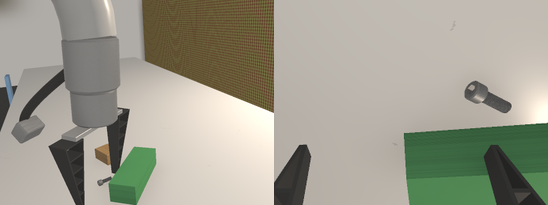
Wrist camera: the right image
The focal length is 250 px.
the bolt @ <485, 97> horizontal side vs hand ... right
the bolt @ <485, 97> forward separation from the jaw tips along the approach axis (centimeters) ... 1.5
